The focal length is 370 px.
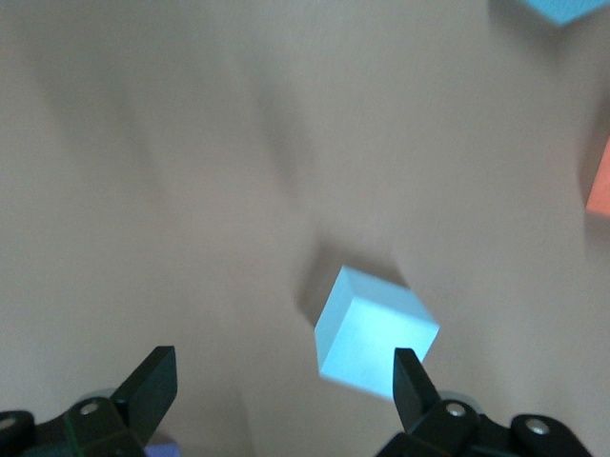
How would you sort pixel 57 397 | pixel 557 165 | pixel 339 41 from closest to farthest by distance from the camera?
pixel 339 41 < pixel 557 165 < pixel 57 397

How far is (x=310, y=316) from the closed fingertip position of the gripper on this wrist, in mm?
132

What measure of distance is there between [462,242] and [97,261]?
0.918 ft

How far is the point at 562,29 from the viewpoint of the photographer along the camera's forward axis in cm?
25.1

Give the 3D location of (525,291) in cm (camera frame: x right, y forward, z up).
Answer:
(17.7, 29.8, -4.8)

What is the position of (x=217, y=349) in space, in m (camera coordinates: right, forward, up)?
(-0.073, 0.300, -0.096)

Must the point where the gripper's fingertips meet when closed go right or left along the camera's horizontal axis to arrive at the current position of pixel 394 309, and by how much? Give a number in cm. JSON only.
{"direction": "right", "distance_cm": 6.6}

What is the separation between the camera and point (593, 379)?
320 millimetres

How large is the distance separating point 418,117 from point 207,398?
28.0 centimetres

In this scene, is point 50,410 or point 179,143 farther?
point 50,410

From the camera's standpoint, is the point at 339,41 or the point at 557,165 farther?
the point at 557,165

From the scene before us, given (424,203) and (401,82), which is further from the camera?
(424,203)

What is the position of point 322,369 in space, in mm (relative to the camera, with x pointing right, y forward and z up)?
(10, 242, -90)

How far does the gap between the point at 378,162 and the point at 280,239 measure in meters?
0.09

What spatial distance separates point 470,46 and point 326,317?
217 mm

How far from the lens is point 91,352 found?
297mm

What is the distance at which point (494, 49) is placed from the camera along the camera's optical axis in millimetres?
252

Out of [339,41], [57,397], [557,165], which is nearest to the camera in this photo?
[339,41]

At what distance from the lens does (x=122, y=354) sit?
298 millimetres

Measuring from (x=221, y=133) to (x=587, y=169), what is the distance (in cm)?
27.2

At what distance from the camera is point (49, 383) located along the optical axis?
0.30 meters

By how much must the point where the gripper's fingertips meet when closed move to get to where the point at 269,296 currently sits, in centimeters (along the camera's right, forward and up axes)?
(-2.0, 12.6, 1.2)

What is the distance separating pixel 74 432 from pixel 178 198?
194mm

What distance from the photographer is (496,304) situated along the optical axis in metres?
0.30

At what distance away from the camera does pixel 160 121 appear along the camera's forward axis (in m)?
0.26

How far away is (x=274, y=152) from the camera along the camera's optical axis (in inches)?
10.38

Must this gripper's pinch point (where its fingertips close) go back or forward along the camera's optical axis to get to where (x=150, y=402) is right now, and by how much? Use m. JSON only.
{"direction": "back", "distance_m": 0.037}
